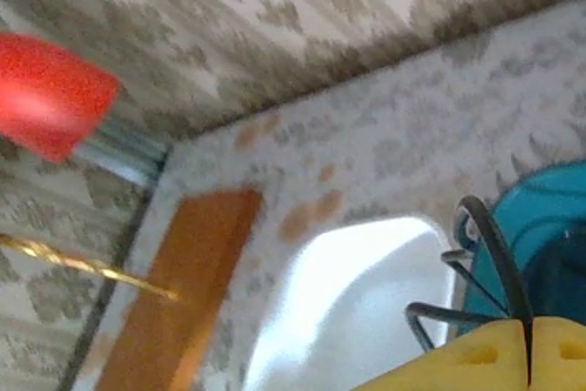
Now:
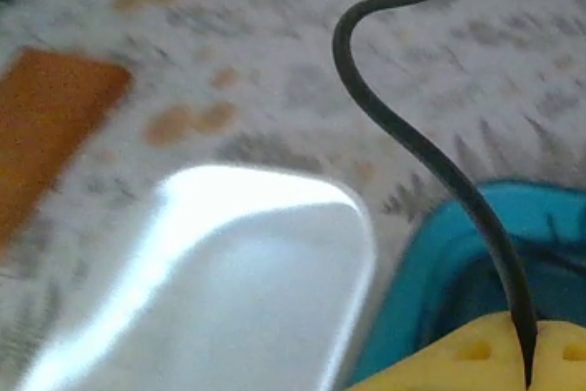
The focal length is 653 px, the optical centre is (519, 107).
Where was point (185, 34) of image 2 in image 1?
[292, 148]
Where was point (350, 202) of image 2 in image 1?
[430, 229]
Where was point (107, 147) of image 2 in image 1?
[255, 254]
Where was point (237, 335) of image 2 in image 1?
[380, 366]
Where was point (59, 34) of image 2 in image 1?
[203, 181]
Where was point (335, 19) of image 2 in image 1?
[399, 96]
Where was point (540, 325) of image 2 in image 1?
on the gripper
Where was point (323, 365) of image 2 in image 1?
hidden
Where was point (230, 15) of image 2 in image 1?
[321, 122]
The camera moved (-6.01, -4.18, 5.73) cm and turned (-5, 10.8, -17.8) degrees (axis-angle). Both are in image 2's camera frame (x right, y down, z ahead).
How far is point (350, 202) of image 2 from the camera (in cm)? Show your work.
Match in image 1: (430, 229)
Lens distortion: small
Without the rotation = (430, 229) rotated by (5, -10.8, 17.8) degrees = (277, 122)
Parallax in y = 122 - 202 = -80 px
Pixels from centre = 122 - 107 = 15 px
Depth = (focal length * move down - pixels from centre * move ahead) / parallax = (653 * (-4.18) - 15 * 5.73) / (-80) = (-2729.54 - 85.95) / (-80) = -2815.49 / (-80) = 35.2 cm
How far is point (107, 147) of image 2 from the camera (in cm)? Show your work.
Match in image 1: (255, 254)
Lens distortion: small
Without the rotation = (255, 254) rotated by (5, -10.8, 17.8) degrees = (76, 93)
Parallax in y = 93 - 147 = -54 px
Pixels from centre = 93 - 107 = -14 px
Depth = (focal length * move down - pixels from centre * move ahead) / parallax = (653 * (-4.18) - (-14) * 5.73) / (-54) = (-2729.54 - (-80.22)) / (-54) = -2649.32 / (-54) = 49.1 cm
